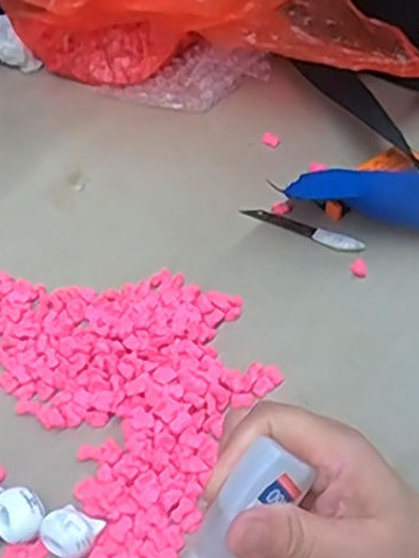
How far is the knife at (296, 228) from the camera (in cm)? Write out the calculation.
Edges: (240, 210), (363, 250)
Actual size across the view ≈ 8.3 cm
Apparent size = √((363 - 240)² + (250 - 210)²) = 129 px
Focal length ≈ 690 px
Depth = focal length · actual size / apparent size = 690 · 8.3 / 129 = 44.4 cm
